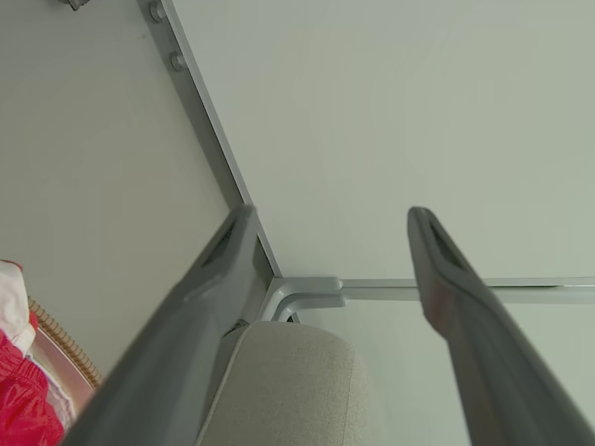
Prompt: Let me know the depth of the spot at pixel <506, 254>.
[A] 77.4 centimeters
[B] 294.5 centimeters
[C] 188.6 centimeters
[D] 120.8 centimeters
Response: [A]

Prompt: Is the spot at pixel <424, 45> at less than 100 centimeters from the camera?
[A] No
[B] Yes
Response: [B]

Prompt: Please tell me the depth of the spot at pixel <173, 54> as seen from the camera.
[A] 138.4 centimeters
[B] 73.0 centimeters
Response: [B]

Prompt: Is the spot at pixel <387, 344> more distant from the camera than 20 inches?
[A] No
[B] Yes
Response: [B]

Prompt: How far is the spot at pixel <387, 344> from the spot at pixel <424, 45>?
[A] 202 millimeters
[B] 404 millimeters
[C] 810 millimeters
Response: [C]

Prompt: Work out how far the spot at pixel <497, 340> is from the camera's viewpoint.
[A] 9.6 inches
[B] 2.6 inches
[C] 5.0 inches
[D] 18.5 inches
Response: [B]

